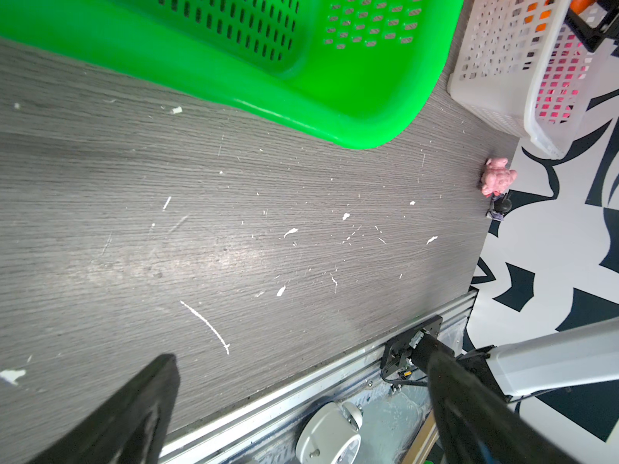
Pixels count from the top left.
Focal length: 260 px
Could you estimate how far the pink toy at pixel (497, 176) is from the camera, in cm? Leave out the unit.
47.1
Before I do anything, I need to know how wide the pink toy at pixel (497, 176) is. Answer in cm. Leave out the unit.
6.1
